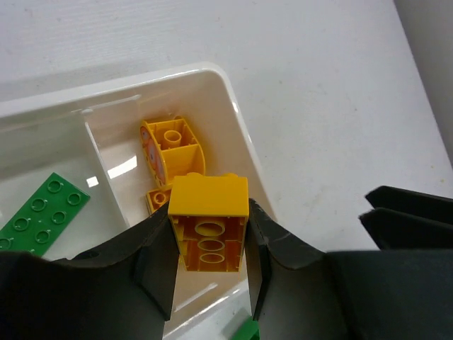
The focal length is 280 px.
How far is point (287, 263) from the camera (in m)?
0.063
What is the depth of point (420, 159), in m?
0.426
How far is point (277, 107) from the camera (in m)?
0.314
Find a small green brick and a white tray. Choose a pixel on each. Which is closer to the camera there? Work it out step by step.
Small green brick: at (35, 227), depth: about 19.1 cm
White tray: at (46, 131), depth: about 16.2 cm
Compare the depths: 16.2 < 19.1
Closer: white tray
